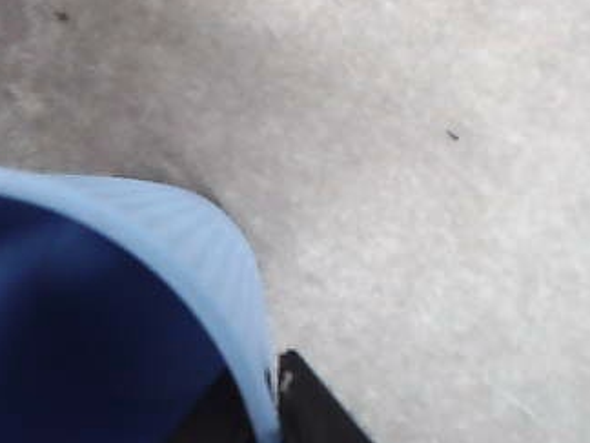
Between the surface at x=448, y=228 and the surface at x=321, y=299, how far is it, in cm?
3.8 centimeters
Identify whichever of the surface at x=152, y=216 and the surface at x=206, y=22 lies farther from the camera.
the surface at x=206, y=22
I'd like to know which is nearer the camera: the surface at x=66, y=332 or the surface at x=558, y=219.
the surface at x=66, y=332
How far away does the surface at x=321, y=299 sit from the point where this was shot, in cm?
21.7 centimeters
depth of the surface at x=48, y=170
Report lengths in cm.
21.5 centimeters
